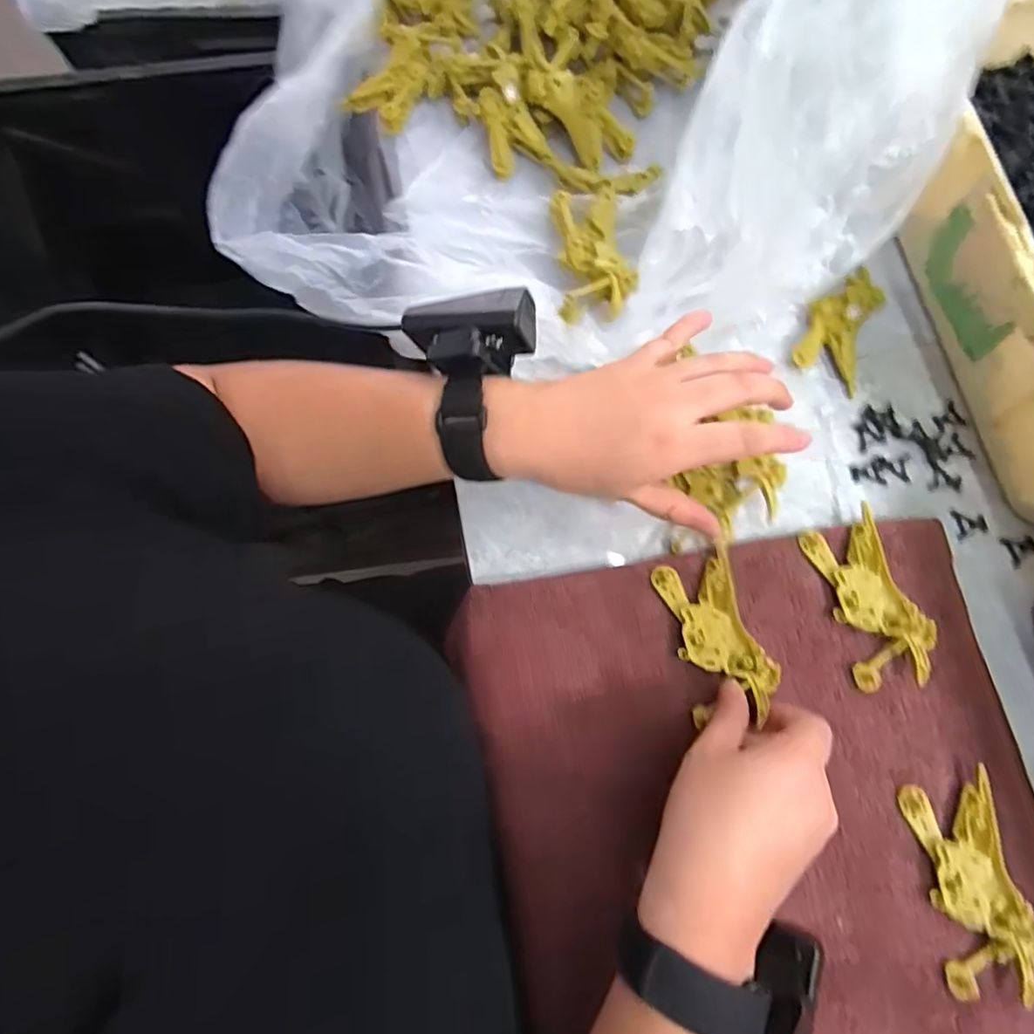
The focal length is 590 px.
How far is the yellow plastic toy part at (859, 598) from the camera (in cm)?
36.0
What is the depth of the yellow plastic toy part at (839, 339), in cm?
41.5
